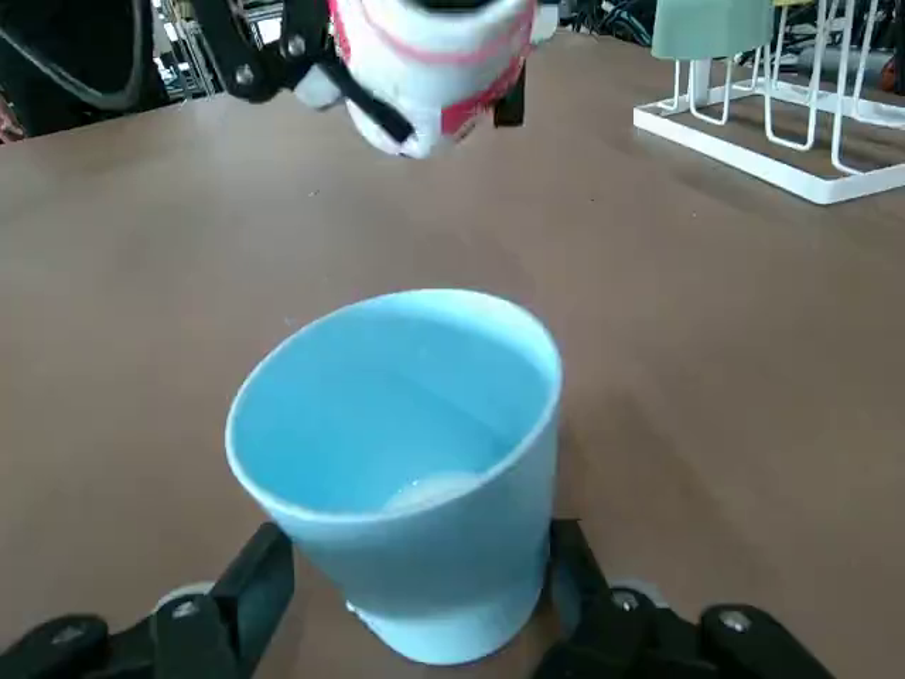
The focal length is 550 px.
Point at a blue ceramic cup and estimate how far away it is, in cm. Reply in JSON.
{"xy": [390, 434], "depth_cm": 17.0}
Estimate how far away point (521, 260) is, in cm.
33.2
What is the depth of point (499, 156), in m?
0.494
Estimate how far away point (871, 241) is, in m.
0.286
